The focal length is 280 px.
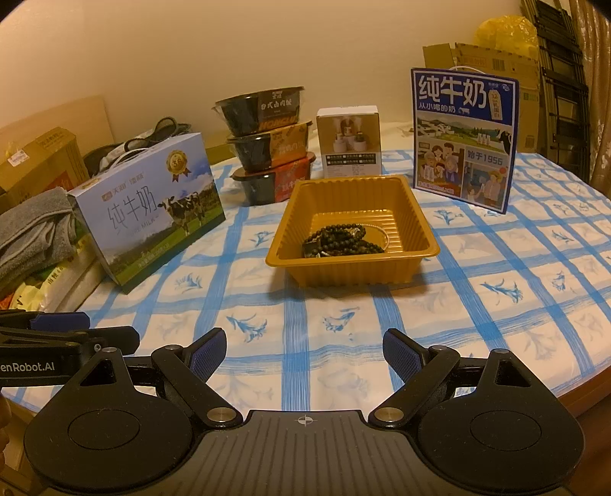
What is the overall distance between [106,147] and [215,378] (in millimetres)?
1461

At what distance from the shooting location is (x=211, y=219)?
1.902 ft

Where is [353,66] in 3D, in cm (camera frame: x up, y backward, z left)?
(93.9, -111.3, -23.2)

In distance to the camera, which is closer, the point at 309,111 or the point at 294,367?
the point at 294,367

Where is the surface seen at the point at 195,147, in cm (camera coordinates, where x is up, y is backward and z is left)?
(22.9, -49.8, 21.4)

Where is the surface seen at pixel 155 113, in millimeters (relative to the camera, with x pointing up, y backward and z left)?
(784, -1196, 778)

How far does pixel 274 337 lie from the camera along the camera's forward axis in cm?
32.9

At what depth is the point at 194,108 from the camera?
120.6 cm

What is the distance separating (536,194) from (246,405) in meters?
0.791

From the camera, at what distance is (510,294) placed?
0.315m

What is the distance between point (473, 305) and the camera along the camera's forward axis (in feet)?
1.039

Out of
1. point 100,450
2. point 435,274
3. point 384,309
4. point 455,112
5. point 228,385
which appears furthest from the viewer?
point 455,112

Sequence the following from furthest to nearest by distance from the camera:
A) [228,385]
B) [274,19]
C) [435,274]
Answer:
[274,19] → [435,274] → [228,385]

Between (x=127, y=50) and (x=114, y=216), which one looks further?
(x=127, y=50)

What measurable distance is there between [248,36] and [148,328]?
4.375 feet

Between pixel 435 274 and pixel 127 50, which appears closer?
pixel 435 274

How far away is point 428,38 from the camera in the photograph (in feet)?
3.226

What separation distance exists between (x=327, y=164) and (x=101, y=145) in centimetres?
134.0

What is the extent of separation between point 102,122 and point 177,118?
0.468m

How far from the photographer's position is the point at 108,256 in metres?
0.405

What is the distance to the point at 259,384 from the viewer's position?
27.9cm

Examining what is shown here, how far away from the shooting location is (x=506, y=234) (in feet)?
1.404

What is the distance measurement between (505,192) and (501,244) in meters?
0.144
